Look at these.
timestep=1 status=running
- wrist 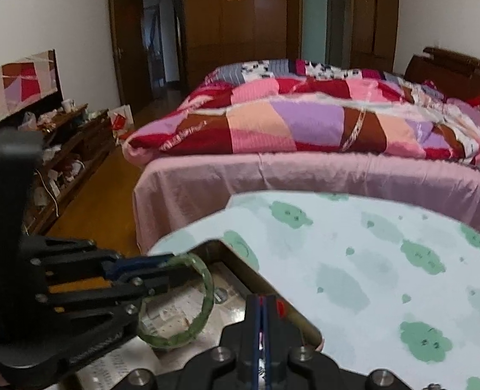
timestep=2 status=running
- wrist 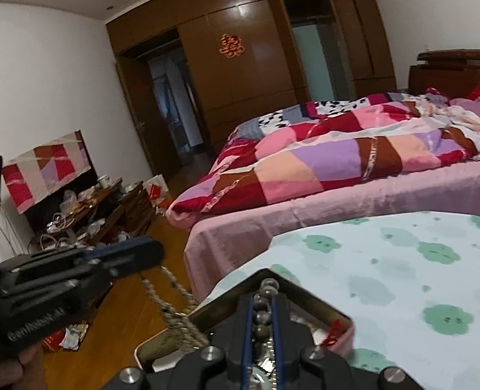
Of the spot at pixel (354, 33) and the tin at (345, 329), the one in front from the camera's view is the tin at (345, 329).
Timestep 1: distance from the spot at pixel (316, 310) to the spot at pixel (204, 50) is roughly 3.253 meters
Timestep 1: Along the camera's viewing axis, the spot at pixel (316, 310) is 0.232 meters out.
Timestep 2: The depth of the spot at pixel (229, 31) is 2.830 meters.
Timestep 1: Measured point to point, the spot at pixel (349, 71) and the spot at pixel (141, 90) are 2.814 meters apart.
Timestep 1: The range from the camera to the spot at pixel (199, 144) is 0.846 meters.
